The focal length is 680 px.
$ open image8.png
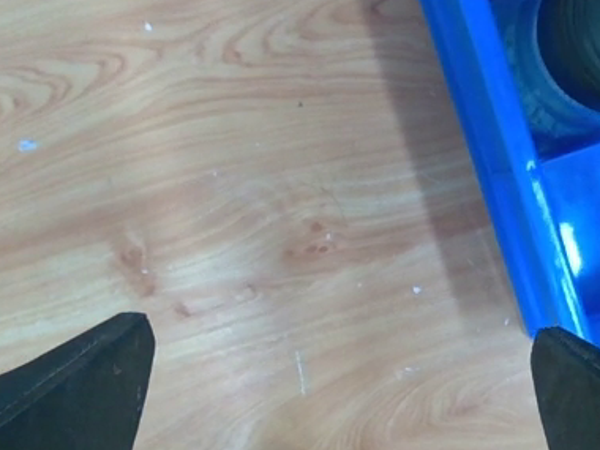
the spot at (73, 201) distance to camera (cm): 34.4
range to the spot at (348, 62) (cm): 33.6
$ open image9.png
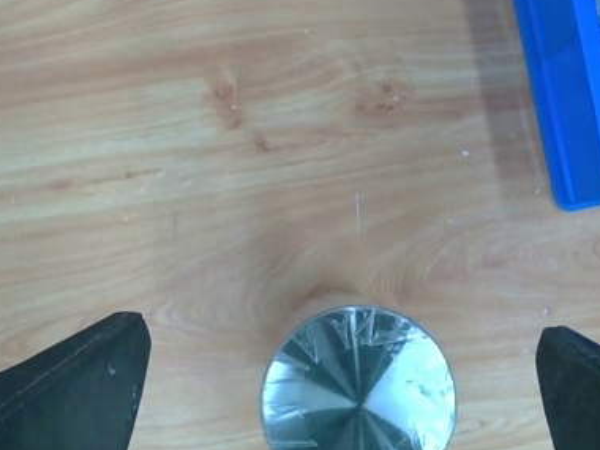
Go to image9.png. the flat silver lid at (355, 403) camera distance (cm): 23.3
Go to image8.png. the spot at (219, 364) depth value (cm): 34.1
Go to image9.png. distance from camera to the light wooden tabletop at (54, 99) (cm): 39.3
